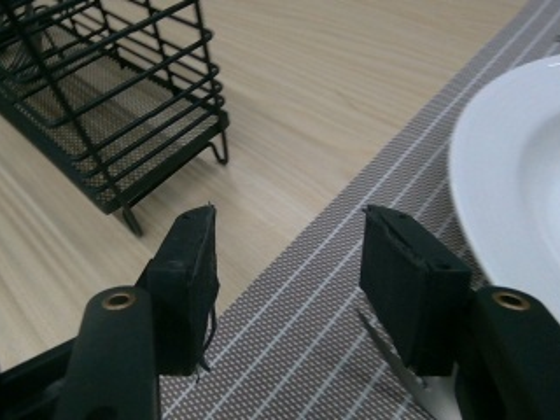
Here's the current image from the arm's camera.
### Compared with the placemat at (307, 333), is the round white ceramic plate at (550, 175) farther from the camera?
yes

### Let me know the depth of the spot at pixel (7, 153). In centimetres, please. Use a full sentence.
Seen from the camera, the spot at pixel (7, 153) lies at a depth of 23.1 centimetres.

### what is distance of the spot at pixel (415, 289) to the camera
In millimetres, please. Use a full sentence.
The distance between the lens and the spot at pixel (415, 289) is 76 millimetres.

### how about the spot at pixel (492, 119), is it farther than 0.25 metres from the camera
no

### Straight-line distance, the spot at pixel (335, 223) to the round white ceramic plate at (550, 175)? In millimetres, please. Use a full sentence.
The real-world distance between the spot at pixel (335, 223) and the round white ceramic plate at (550, 175) is approximately 105 millimetres.

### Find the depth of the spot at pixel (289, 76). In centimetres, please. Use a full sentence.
From the lens, the spot at pixel (289, 76) is about 27.0 centimetres away.

